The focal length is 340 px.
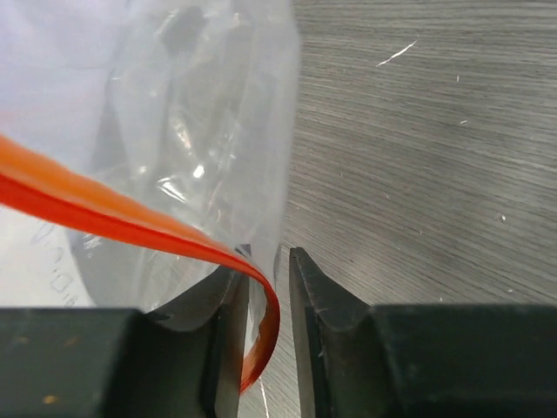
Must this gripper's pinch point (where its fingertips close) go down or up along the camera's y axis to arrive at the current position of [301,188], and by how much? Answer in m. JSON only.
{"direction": "up", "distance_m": 0.036}

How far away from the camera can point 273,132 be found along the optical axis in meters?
0.27

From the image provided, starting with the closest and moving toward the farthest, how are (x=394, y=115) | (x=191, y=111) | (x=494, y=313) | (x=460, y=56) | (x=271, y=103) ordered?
(x=494, y=313), (x=460, y=56), (x=394, y=115), (x=271, y=103), (x=191, y=111)

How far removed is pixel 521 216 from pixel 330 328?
152 mm

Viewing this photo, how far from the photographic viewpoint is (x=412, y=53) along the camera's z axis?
0.661 feet

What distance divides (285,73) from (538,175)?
0.590 feet

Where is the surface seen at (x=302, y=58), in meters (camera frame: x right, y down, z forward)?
(0.022, -0.116, 0.256)

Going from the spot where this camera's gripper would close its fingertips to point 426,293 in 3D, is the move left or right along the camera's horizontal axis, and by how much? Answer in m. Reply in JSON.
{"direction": "right", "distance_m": 0.088}

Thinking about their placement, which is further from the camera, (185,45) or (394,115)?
(185,45)

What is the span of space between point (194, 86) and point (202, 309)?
0.28m

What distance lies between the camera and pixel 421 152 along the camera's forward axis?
196mm

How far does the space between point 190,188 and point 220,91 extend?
0.09m

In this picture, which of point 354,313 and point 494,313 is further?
point 354,313

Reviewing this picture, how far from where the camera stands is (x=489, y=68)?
175 mm

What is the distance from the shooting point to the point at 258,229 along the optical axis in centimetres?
27.2

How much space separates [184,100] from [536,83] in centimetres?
26.4

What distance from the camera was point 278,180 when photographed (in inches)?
10.36

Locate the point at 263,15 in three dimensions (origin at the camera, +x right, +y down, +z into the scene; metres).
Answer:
(-0.009, -0.162, 0.279)

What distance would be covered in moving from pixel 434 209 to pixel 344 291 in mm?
120

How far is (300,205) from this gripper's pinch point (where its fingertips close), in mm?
107

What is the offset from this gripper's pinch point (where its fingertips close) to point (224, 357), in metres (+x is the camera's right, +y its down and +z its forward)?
(-0.011, 0.019, -0.062)

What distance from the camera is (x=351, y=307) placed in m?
0.08

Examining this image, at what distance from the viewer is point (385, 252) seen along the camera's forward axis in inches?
8.16

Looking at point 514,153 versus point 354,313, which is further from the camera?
point 514,153

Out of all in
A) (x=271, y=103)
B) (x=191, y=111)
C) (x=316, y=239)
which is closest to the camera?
(x=316, y=239)

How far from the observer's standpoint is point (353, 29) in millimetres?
229

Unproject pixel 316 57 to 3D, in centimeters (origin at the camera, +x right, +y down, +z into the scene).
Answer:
(3.1, -11.4, 24.8)
